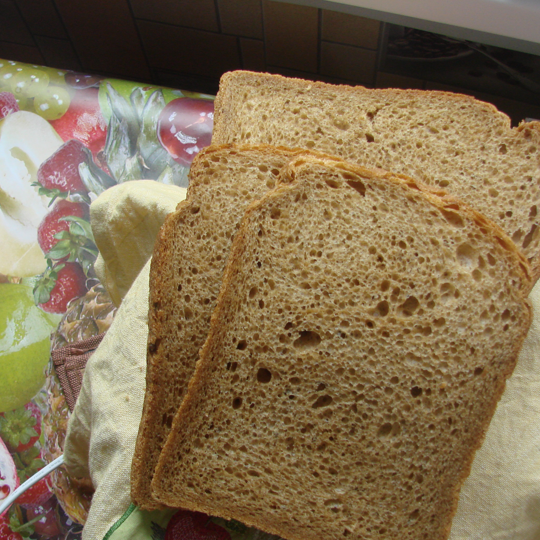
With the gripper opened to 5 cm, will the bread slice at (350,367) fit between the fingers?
no
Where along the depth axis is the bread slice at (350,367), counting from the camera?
21.2 cm
